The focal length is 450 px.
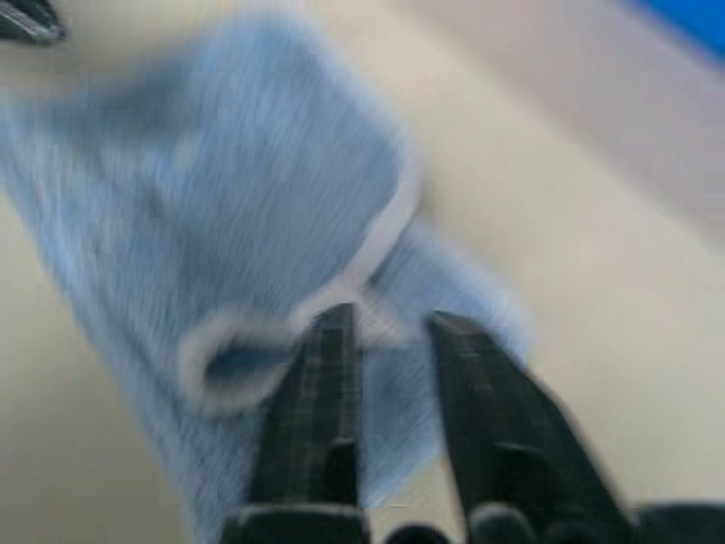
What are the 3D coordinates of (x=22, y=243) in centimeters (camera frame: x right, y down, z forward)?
(-11.0, -0.9, 14.6)

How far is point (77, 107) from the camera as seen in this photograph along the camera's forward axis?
16.4 cm

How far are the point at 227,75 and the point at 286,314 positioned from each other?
0.375 ft

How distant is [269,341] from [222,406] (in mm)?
20

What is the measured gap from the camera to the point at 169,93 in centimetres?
17.6

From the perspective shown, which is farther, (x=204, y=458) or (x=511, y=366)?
(x=204, y=458)

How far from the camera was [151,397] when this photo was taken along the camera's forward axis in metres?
0.11

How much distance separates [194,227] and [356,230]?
5.2 centimetres

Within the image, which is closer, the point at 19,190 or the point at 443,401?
the point at 443,401

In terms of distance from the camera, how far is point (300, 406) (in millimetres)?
64

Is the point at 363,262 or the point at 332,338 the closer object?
the point at 332,338

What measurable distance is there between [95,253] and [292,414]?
0.316ft

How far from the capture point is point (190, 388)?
0.10 metres

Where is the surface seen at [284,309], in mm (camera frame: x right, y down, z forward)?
(-20, 11, 124)

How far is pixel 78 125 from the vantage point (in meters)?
0.16

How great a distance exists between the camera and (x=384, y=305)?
0.13 m

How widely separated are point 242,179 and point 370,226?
0.05m

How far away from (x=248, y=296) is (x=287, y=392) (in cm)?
6.1

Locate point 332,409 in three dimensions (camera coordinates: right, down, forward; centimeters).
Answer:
(-0.3, 1.9, 6.3)

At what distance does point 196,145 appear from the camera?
0.17 metres

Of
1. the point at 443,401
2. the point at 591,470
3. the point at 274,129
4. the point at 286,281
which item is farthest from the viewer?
the point at 274,129

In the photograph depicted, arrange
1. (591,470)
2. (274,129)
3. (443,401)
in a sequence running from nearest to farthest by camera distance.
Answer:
(591,470) < (443,401) < (274,129)

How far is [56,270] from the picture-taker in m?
0.14
